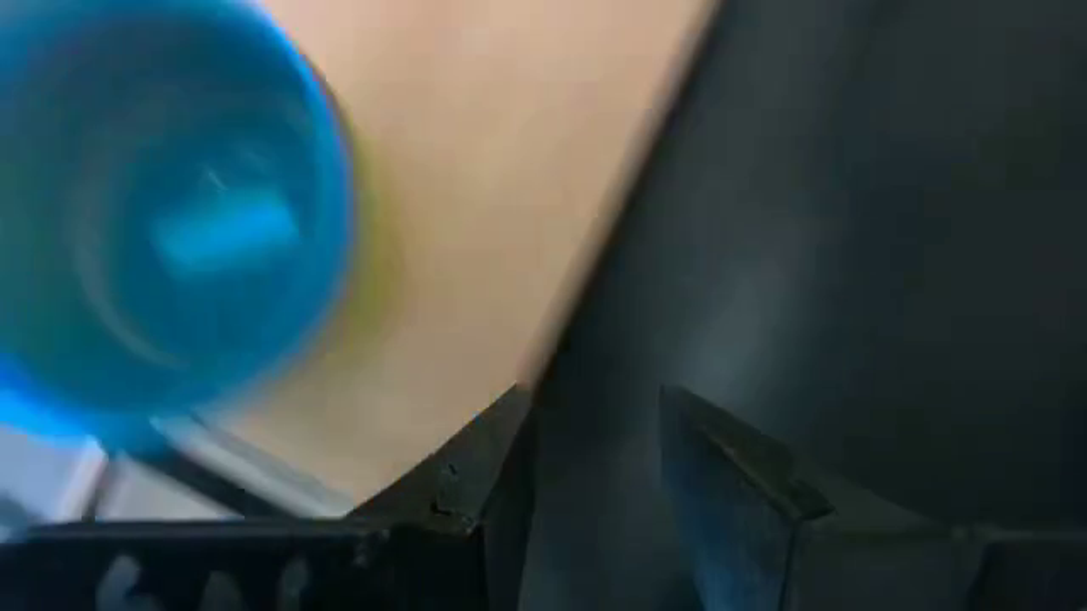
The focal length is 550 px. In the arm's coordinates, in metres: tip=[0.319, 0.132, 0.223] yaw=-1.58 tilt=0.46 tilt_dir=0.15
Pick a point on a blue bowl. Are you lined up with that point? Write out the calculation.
Blue bowl: at (162, 202)
Where the gripper would land: (597, 389)
Gap right in the picture ~ -0.142 m
Gap up in the picture ~ 0.062 m
Picture right, in the arm's axes = (cos(yaw), sin(yaw)) = (cos(-1.58), sin(-1.58)) = (-0.009, -1.000)
Picture up, in the arm's axes = (-sin(yaw), cos(yaw)) = (1.000, -0.009)
Move = gap right * picture right + gap up * picture up = -0.142 * (-0.009, -1.000) + 0.062 * (1.000, -0.009) = (0.063, 0.141) m
New position = tip + move = (0.319, 0.132) + (0.063, 0.141) = (0.382, 0.273) m
Length of the move = sqrt(0.063**2 + 0.141**2) = 0.154 m
Lined up (within 0.02 m)? 0.154 >= 0.02, so no
